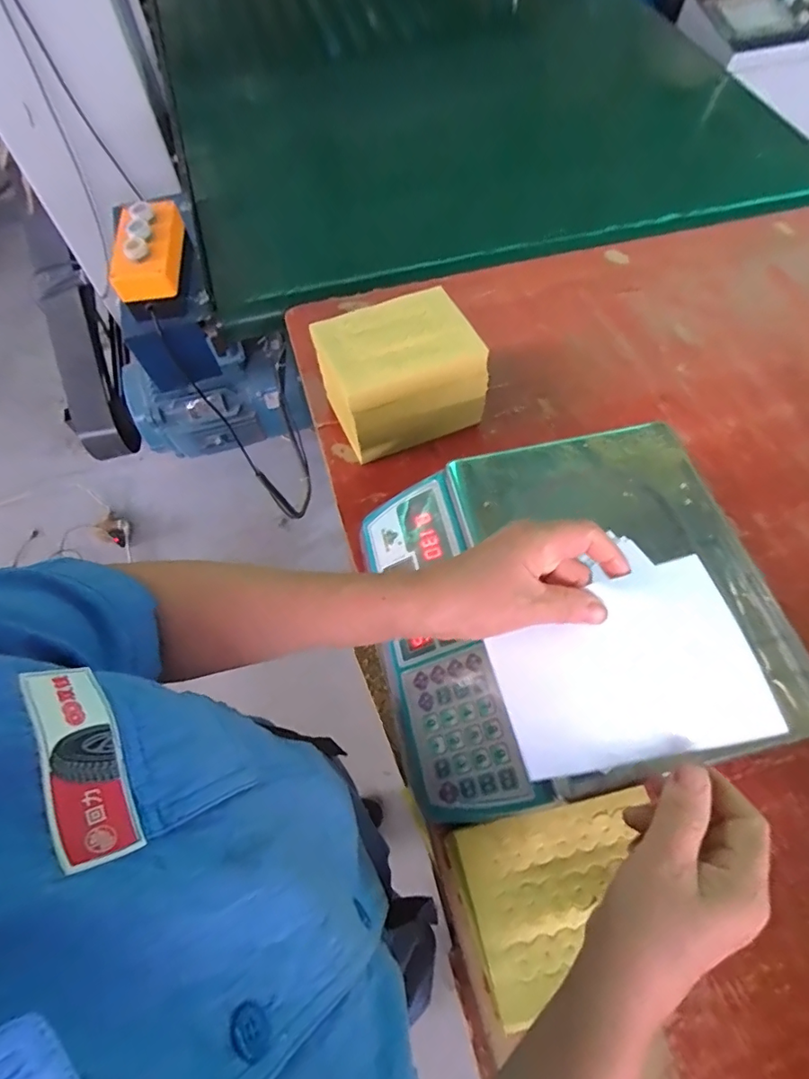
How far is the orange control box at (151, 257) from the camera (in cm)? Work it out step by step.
Edges: (145, 202), (145, 303)
Real span ~ 13.5 cm
Span in the image = 303 - 202 = 101 px
Focal length ~ 500 px
Distance = focal length * real span / span in the image = 500 * 13.5 / 101 = 66.8 cm
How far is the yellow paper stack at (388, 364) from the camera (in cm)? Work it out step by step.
Edges: (327, 399), (486, 345)
Real span ~ 19.5 cm
Span in the image = sqrt((486 - 327)**2 + (399 - 345)**2) = 168 px
Distance = focal length * real span / span in the image = 500 * 19.5 / 168 = 58.0 cm
